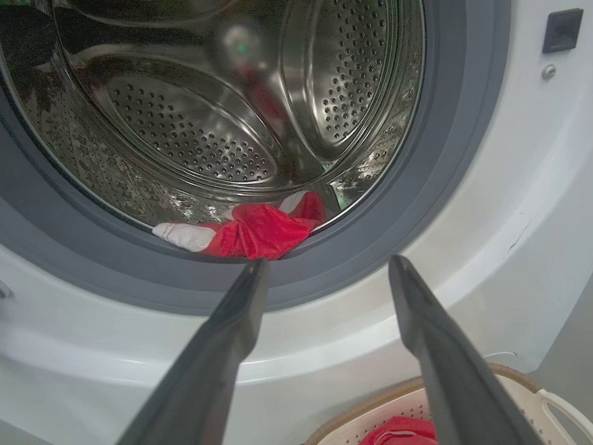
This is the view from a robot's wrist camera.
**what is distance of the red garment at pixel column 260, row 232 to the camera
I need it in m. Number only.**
0.297

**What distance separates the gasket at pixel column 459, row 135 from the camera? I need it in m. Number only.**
0.190

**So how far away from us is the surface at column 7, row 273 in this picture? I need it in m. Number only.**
0.214

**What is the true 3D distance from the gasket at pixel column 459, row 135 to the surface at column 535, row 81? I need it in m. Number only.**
0.056

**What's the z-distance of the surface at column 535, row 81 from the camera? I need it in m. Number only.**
0.175

